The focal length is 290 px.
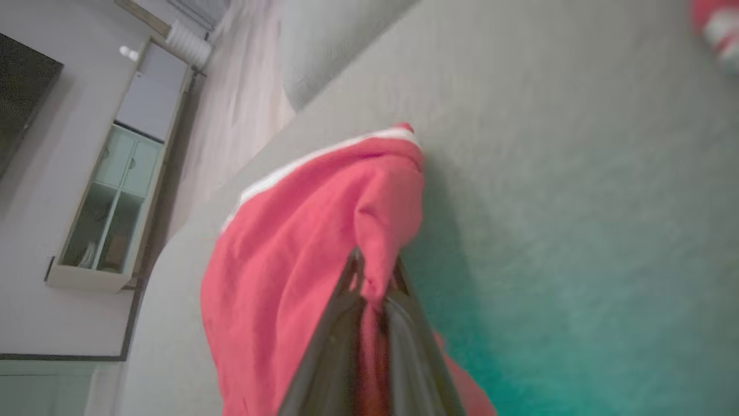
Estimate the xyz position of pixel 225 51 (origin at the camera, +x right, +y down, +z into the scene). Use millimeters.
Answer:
(-1249, -1549, 2404)

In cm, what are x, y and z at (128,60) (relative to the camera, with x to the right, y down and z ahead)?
(-197.5, -139.6, 222.1)

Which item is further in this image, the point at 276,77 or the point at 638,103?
the point at 276,77

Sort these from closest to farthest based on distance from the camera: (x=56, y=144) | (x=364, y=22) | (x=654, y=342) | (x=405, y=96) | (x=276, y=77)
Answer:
(x=654, y=342), (x=405, y=96), (x=364, y=22), (x=276, y=77), (x=56, y=144)

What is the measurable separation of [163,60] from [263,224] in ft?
10.06

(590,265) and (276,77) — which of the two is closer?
(590,265)

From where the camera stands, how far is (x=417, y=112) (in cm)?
17.4

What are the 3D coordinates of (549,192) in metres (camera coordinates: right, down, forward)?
(0.073, -0.016, 0.114)

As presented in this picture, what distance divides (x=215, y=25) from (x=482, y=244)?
422.5 cm

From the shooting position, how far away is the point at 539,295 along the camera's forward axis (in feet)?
0.35

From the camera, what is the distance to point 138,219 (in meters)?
1.84

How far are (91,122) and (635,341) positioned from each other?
2.79 meters

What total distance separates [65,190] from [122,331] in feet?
3.13

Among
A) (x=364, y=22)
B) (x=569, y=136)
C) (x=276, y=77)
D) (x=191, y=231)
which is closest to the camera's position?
(x=569, y=136)

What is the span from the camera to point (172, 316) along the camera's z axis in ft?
1.18

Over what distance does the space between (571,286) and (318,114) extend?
246mm

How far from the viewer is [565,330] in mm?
100

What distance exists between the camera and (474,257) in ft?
0.41

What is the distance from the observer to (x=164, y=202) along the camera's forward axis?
2.10 meters

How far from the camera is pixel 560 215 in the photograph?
11.0cm

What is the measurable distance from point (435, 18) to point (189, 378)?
384 mm

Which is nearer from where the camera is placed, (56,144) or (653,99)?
(653,99)

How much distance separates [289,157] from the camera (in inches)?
10.86
